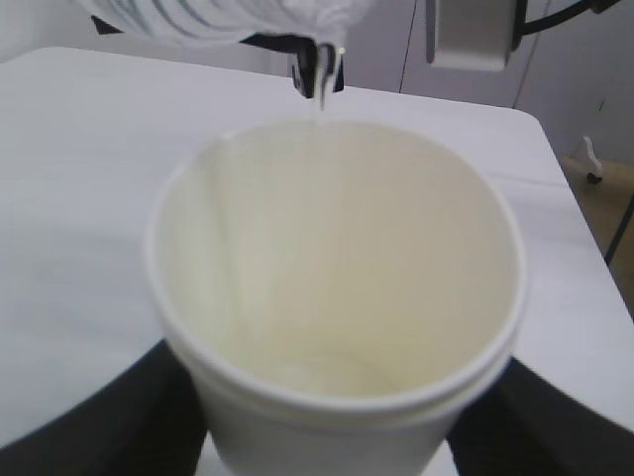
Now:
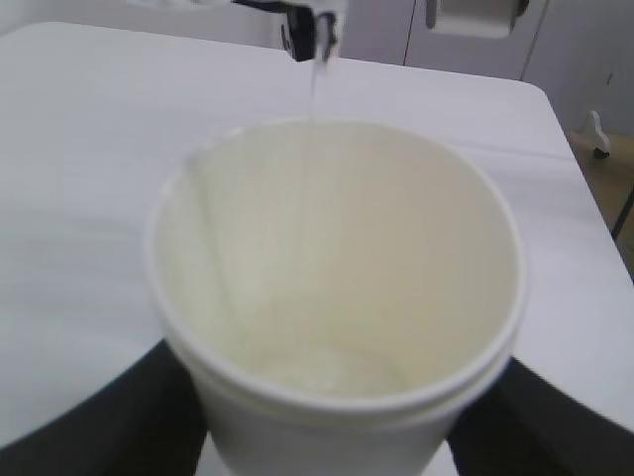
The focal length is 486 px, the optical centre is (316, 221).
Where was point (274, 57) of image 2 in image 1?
[277, 83]
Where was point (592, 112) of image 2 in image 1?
[585, 137]
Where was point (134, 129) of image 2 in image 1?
[138, 151]
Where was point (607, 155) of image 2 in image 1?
[600, 179]
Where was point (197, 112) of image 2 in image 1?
[200, 135]
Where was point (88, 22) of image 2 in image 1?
[93, 45]
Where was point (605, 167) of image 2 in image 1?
[598, 191]
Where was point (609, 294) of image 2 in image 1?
[603, 317]
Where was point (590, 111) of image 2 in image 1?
[583, 136]
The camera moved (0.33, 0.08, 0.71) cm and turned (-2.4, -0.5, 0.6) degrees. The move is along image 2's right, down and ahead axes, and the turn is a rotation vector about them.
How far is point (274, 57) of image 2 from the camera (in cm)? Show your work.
In image 1: (277, 83)
Lens distortion: small
Corrected for the turn = (277, 83) rotated by (2.4, 0.5, -0.6) degrees = (279, 61)
Parallax in x = 279 − 274 = 5 px, too small to triangulate
Depth ≈ 53.1 cm
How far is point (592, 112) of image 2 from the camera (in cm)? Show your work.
In image 1: (585, 137)
Lens distortion: small
Corrected for the turn = (585, 137) rotated by (2.4, 0.5, -0.6) degrees = (592, 113)
Parallax in y = 113 − 112 = 1 px, too small to triangulate
Depth ≈ 168.0 cm
